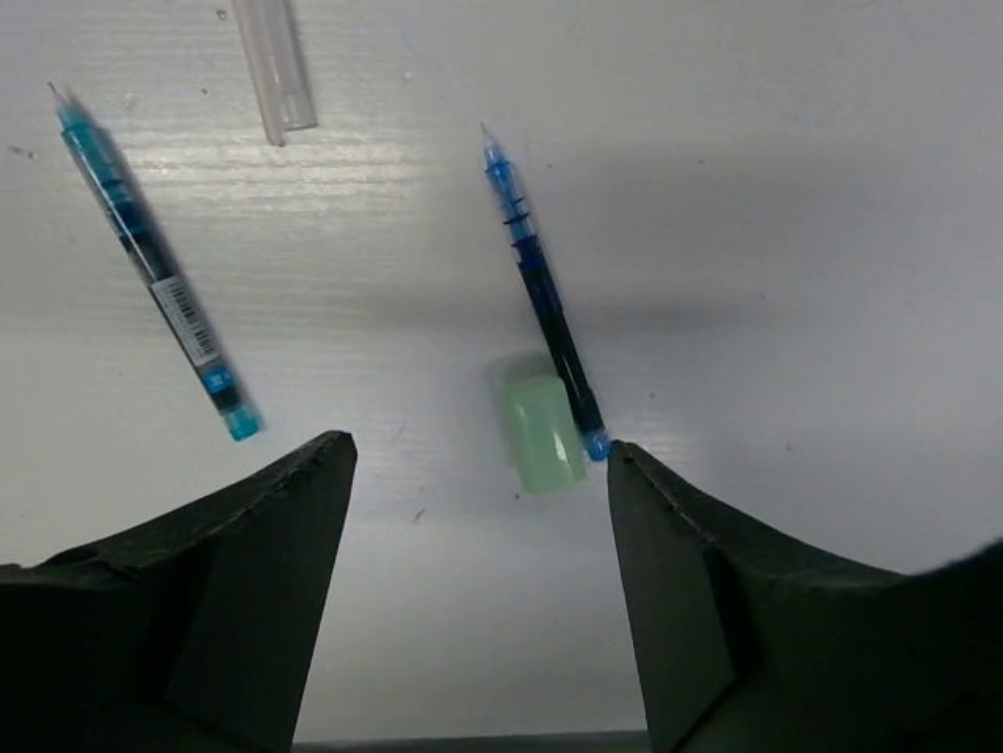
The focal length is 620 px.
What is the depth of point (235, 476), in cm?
22.6
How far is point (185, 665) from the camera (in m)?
0.07
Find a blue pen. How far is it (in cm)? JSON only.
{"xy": [541, 298], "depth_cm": 21.0}
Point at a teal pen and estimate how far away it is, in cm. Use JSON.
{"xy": [149, 259], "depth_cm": 19.7}
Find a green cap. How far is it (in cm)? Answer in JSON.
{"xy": [544, 436], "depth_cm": 21.4}
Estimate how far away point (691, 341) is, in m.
0.22
